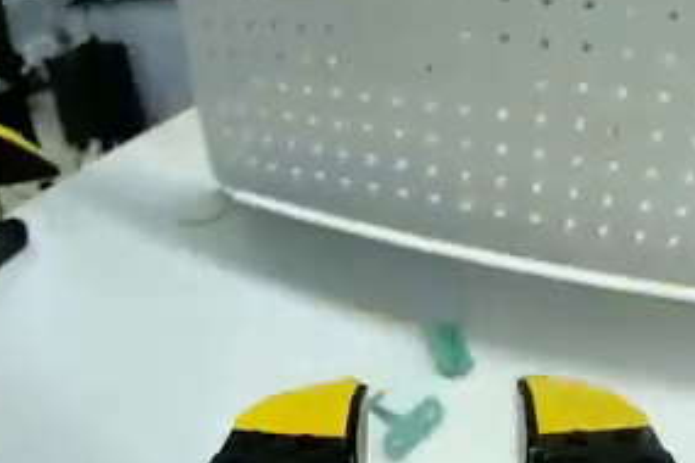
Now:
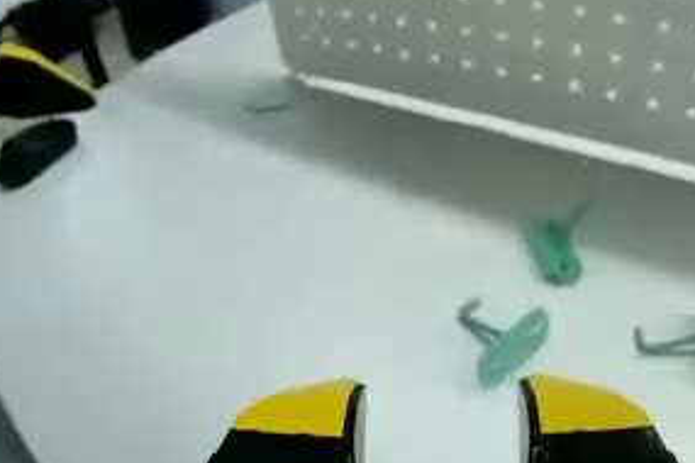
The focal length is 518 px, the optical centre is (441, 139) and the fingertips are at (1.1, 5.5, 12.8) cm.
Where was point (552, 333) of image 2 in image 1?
[447, 417]
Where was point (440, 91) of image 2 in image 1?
[351, 207]
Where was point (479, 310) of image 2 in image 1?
[383, 399]
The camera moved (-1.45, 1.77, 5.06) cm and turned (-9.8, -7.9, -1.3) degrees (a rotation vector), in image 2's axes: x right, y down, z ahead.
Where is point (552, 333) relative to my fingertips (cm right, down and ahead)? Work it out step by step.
In image 1: (447, 417)
Lens distortion: too large to triangulate
Estimated depth ≈ 23.1 cm
Right of the camera ≈ 5.3 cm
Down from the camera ≈ 9.3 cm
From the fingertips = (right, down, depth) - fingertips = (5.3, 9.3, 23.1) - (1.1, 5.5, 12.8) = (4.2, 3.8, 10.3) cm
Between the fingers? no
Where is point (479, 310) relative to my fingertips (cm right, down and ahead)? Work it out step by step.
In image 1: (383, 399)
Lens distortion: too large to triangulate
Estimated depth ≈ 24.7 cm
Right of the camera ≈ 1.9 cm
Down from the camera ≈ 8.5 cm
From the fingertips = (right, down, depth) - fingertips = (1.9, 8.5, 24.7) - (1.1, 5.5, 12.8) = (0.8, 3.0, 11.9) cm
Between the fingers? no
